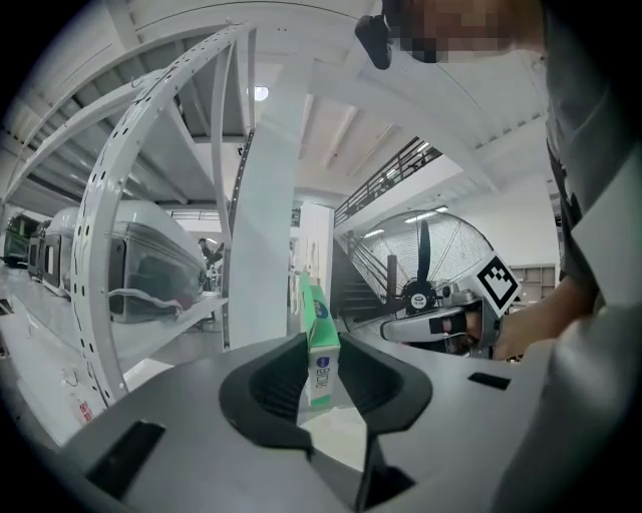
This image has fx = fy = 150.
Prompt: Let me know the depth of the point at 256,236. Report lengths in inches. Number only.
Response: 20.8

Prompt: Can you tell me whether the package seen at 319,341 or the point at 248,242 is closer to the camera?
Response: package seen at 319,341

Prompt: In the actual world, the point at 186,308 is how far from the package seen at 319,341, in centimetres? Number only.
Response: 39.8

